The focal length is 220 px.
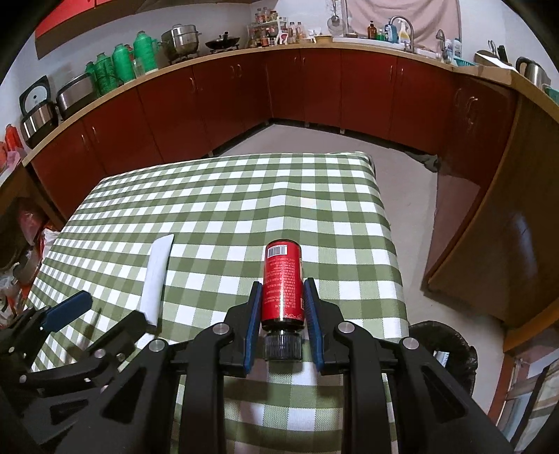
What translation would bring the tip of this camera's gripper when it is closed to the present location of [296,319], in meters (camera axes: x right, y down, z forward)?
(0.006, 0.005, -0.028)

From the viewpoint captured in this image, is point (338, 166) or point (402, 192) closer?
point (338, 166)

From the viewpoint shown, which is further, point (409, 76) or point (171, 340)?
point (409, 76)

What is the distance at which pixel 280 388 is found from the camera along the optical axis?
3.85 inches

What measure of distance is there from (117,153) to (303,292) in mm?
1231

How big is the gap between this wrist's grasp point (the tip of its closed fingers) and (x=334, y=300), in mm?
34

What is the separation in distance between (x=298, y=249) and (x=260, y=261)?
4.0cm

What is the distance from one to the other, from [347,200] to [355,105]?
1.503 m

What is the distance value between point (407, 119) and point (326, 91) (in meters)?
0.629

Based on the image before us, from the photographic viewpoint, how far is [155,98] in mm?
858

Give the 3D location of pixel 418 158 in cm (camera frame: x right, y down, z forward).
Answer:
(97.4, -55.5, 125.0)

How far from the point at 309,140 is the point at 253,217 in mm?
1513

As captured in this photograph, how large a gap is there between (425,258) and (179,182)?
3.028 ft

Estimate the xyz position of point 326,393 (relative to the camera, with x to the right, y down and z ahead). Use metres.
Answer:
(0.025, 0.088, 0.094)

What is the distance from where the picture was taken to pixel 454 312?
59.1 cm

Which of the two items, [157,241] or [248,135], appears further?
[248,135]

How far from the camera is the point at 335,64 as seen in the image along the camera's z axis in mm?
1114

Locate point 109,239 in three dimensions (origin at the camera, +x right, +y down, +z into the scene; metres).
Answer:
(-0.210, 0.005, 0.198)

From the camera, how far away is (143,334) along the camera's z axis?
0.354 ft

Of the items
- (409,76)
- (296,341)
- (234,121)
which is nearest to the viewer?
(296,341)

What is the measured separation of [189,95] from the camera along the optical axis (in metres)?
1.023

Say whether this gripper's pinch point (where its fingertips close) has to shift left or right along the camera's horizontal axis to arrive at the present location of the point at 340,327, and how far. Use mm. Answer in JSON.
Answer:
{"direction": "right", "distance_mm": 21}

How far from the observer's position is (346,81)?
117.7 cm

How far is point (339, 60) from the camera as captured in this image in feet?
3.529

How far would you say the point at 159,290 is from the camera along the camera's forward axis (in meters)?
0.142

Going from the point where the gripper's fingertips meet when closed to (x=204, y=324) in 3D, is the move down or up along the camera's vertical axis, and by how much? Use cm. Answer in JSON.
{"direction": "down", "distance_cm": 2.4}

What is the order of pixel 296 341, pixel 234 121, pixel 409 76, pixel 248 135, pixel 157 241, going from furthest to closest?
pixel 248 135 > pixel 234 121 > pixel 409 76 > pixel 157 241 > pixel 296 341
